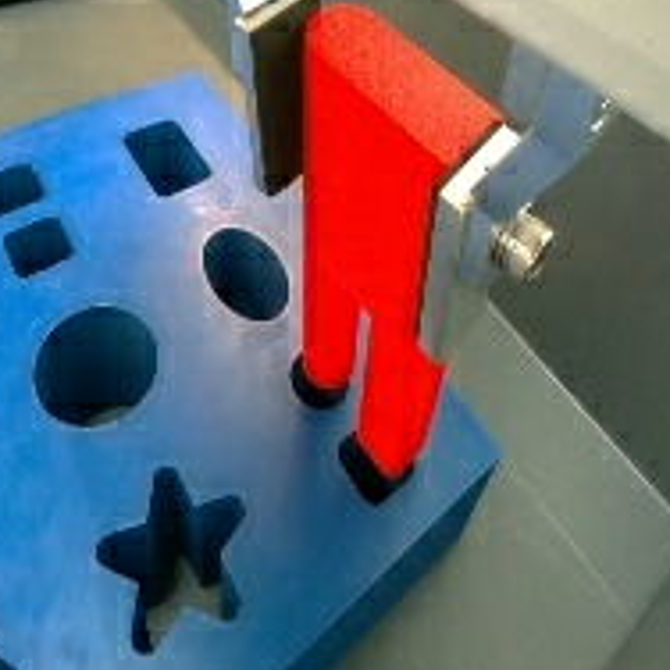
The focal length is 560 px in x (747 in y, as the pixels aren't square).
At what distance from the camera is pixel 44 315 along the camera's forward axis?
0.694 ft

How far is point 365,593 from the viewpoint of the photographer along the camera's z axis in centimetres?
17.6

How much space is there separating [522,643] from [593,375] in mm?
116

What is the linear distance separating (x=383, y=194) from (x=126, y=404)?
0.169 meters

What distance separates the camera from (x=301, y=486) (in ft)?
0.624

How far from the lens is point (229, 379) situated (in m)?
0.209

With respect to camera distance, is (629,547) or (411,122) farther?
(629,547)

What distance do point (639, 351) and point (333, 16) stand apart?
0.211 meters

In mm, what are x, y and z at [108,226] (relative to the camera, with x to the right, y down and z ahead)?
(-98, -35, 240)

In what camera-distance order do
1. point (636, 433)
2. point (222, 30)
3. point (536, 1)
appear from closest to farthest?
point (536, 1), point (636, 433), point (222, 30)

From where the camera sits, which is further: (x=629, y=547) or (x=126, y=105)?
(x=126, y=105)

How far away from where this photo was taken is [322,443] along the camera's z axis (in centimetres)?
20.0

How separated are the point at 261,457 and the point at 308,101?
0.096 metres

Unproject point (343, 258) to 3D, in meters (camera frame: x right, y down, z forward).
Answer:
(0.002, -0.016, 0.152)

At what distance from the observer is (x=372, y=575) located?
0.584ft

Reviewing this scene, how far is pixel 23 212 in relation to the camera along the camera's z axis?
237 millimetres

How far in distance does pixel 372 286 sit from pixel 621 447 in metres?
0.198

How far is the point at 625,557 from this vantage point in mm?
251

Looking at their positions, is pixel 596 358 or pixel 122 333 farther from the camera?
pixel 596 358

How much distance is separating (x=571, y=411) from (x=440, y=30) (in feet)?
0.579

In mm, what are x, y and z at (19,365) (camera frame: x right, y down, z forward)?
(-114, 8, 199)

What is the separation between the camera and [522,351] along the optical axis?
1.009 ft

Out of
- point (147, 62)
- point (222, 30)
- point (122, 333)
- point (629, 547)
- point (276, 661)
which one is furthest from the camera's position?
point (222, 30)
